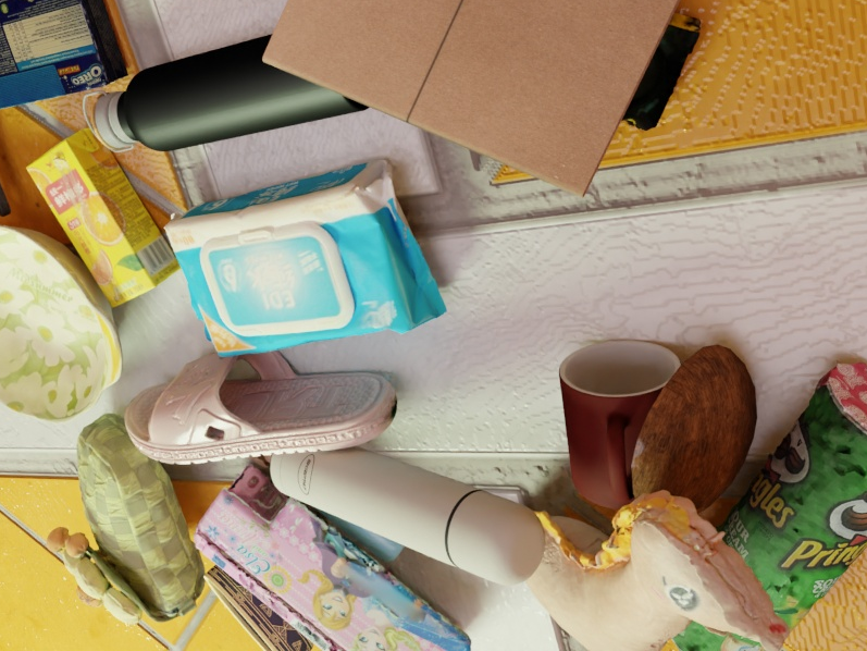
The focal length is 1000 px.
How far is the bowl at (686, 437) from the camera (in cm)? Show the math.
Edges: (723, 345), (674, 495)
Real span parallel to the image plane ≈ 9.3 cm
Span in the image = √((723 − 674)² + (495 − 345)²) = 158 px
Depth = focal length × real span ÷ span in the image = 1000 × 9.3 ÷ 158 = 58.9 cm
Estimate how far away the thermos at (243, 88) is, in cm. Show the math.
Edges: (102, 142), (339, 93)
Real span parallel to the image plane ≈ 16.7 cm
Span in the image = √((339 − 102)² + (142 − 93)²) = 242 px
Depth = focal length × real span ÷ span in the image = 1000 × 16.7 ÷ 242 = 69.0 cm
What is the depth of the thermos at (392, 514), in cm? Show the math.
Edges: (271, 457), (539, 564)
Real span parallel to the image plane ≈ 19.9 cm
Span in the image = √((539 − 271)² + (564 − 457)²) = 289 px
Depth = focal length × real span ÷ span in the image = 1000 × 19.9 ÷ 289 = 68.9 cm
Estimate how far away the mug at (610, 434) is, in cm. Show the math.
Edges: (651, 341), (592, 505)
Real span parallel to the image plane ≈ 10.8 cm
Span in the image = √((651 − 592)² + (505 − 341)²) = 174 px
Depth = focal length × real span ÷ span in the image = 1000 × 10.8 ÷ 174 = 62.1 cm
